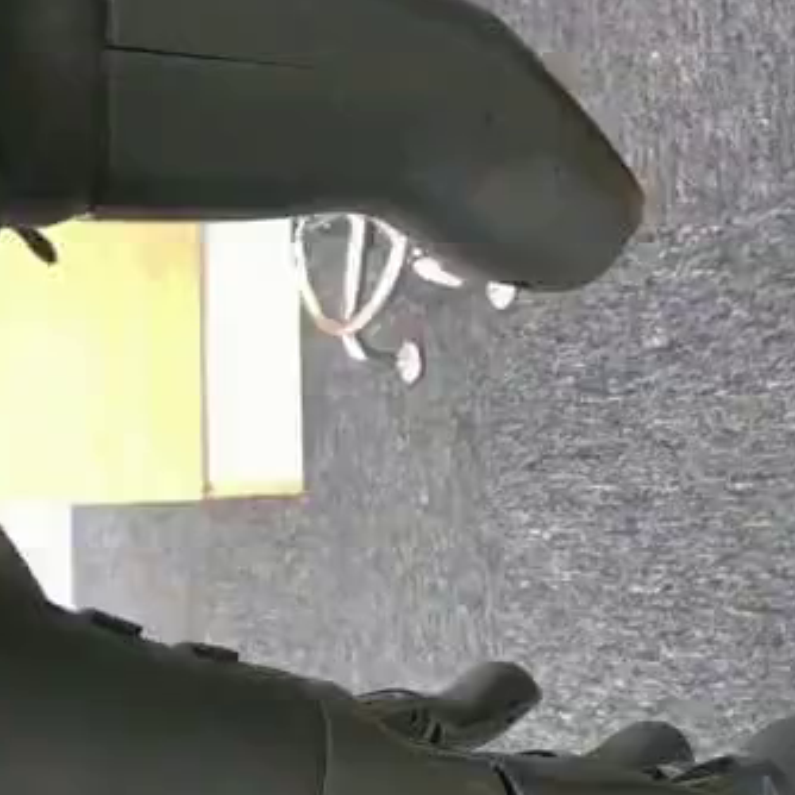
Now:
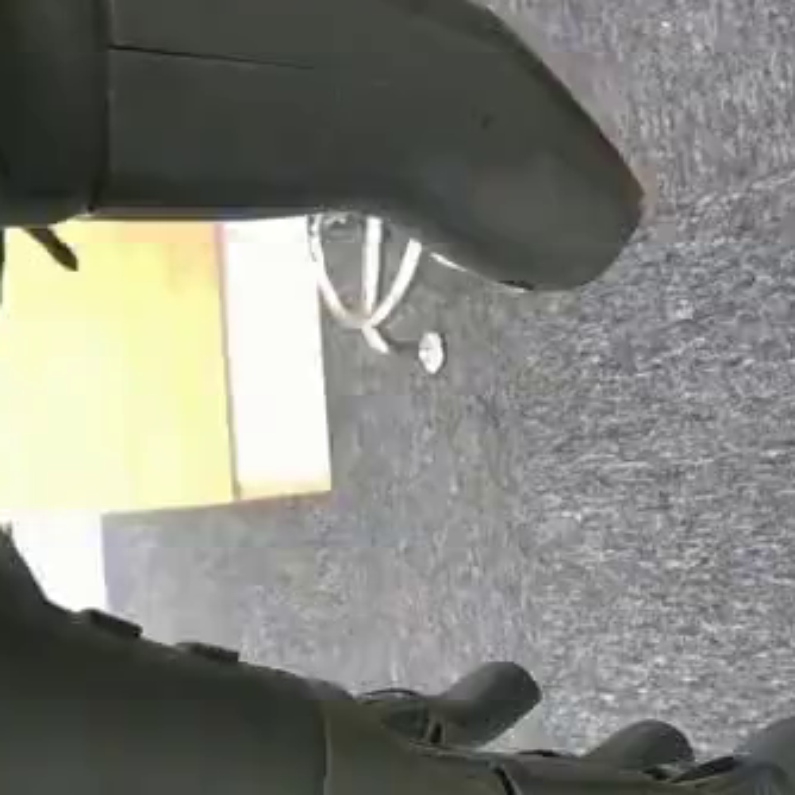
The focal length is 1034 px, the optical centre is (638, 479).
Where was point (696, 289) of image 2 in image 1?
[672, 318]
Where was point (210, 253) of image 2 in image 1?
[193, 250]
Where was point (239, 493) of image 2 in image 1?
[210, 491]
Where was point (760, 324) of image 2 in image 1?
[733, 357]
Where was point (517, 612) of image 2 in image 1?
[481, 626]
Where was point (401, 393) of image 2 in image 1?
[376, 401]
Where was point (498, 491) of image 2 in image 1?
[468, 505]
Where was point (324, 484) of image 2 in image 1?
[297, 486]
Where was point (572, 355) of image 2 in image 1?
[547, 375]
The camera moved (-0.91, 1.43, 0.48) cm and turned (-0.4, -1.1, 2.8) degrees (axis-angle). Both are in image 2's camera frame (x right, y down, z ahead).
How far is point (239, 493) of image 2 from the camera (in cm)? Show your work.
Match in image 1: (210, 491)
Lens distortion: small
Without the rotation = (210, 491) rotated by (0.4, 1.1, -2.8) degrees = (234, 504)
Disparity in y = 504 - 493 = 11 px
Pixels from centre = 504 - 479 = 25 px
Depth = (focal length × move down - pixels from centre × move ahead) / disparity = (1034 × 1.43 - 25 × 0.48) / 11 = (1478.62 - 12) / 11 = 1466.62 / 11 = 133.3 cm
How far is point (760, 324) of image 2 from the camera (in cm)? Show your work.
Match in image 1: (733, 357)
Lens distortion: small
Without the rotation = (733, 357) rotated by (0.4, 1.1, -2.8) degrees = (747, 344)
Disparity in y = 344 - 324 = 20 px
Pixels from centre = 344 - 479 = -135 px
Depth = (focal length × move down - pixels from centre × move ahead) / disparity = (1034 × 1.43 - (-135) × 0.48) / 20 = (1478.62 - (-64.8)) / 20 = 1543.42 / 20 = 77.2 cm
